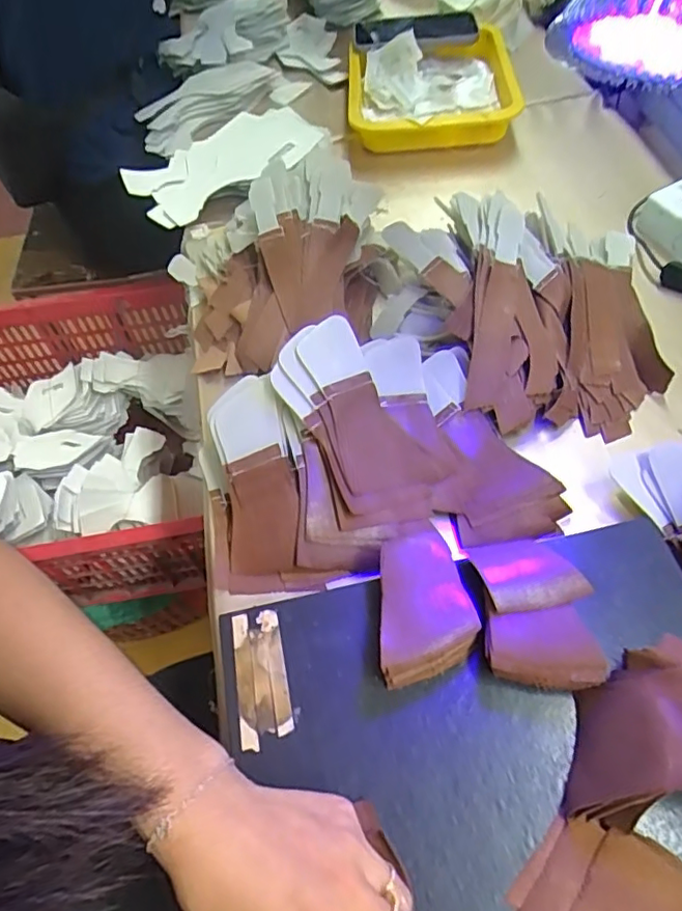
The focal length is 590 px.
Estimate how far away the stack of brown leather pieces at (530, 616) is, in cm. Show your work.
Edges: (525, 540), (553, 690)
Actual size ≈ 9.4 cm
Size in pixels = sqrt((553 - 525)^2 + (690 - 540)^2) = 153 px
Distance = focal length * actual size / size in pixels = 590 * 9.4 / 153 = 36.2 cm
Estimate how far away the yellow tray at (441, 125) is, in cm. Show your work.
Edges: (347, 97), (524, 97)
Actual size ≈ 22.2 cm
Size in pixels = 524 - 347 = 177 px
Distance = focal length * actual size / size in pixels = 590 * 22.2 / 177 = 74.0 cm
